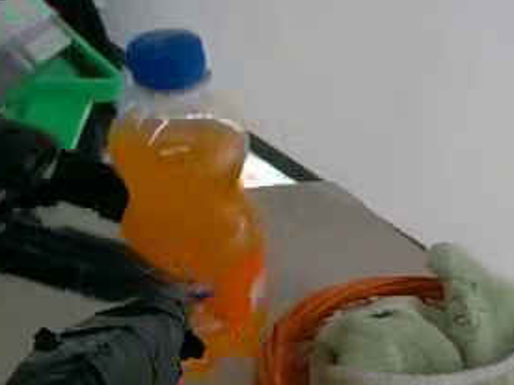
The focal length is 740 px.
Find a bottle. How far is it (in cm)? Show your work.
Position in the image: (170, 231)
Edge pixels: (127, 206), (243, 188)
Size in pixels = sqrt((243 - 127)**2 + (206 - 188)**2) = 117 px
Physical size ~ 4.8 cm
Depth = focal length * physical size / size in pixels = 740 * 4.8 / 117 = 30.4 cm
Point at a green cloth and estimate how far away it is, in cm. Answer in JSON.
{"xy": [397, 378], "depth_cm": 45.0}
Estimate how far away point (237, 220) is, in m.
0.32
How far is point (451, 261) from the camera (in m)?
0.53
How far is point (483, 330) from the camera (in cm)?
50.7
